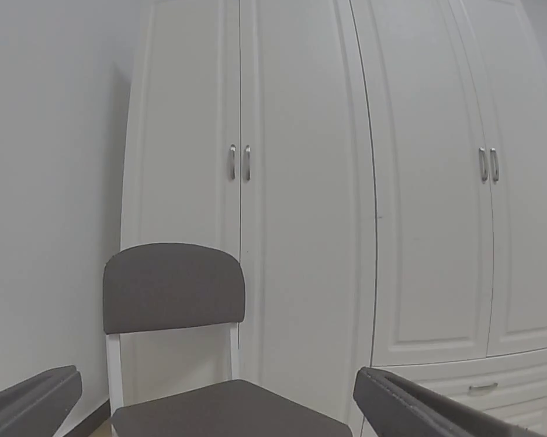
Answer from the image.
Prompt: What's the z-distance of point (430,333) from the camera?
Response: It's roughly 854mm from the lens.

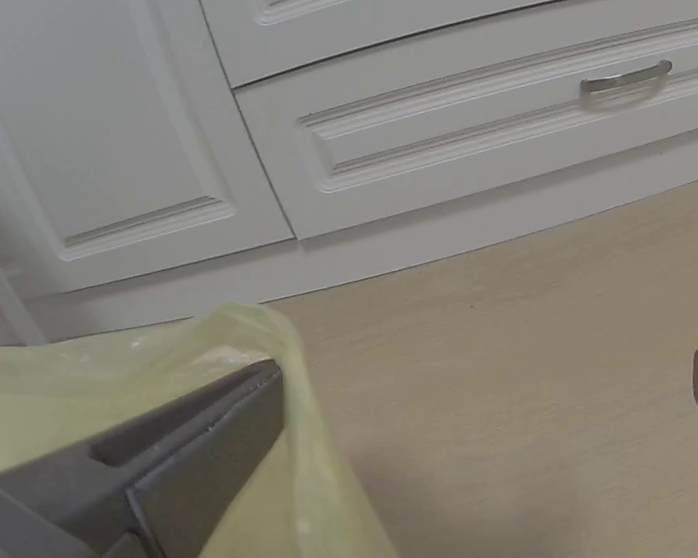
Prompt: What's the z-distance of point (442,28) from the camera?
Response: It's roughly 339mm from the lens.

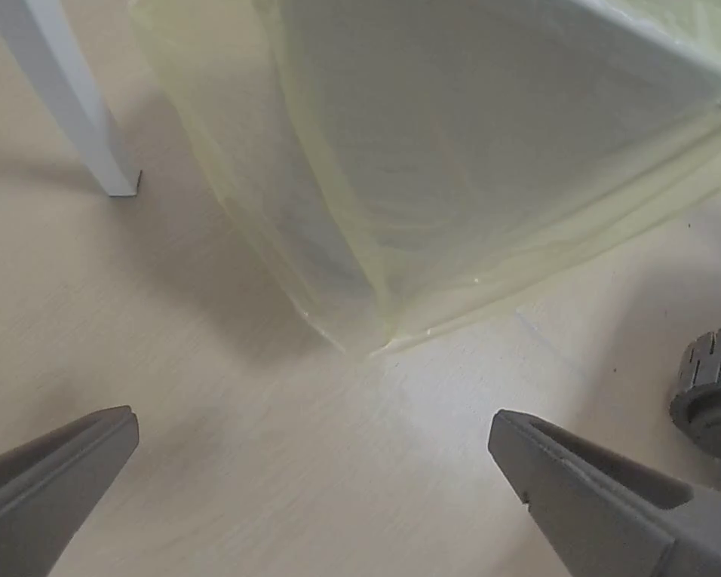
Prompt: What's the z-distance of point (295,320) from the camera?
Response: It's roughly 267mm from the lens.

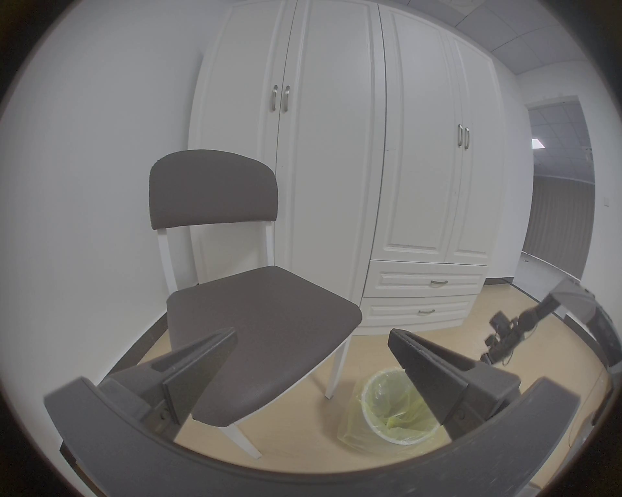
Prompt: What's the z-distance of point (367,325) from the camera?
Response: It's roughly 801mm from the lens.

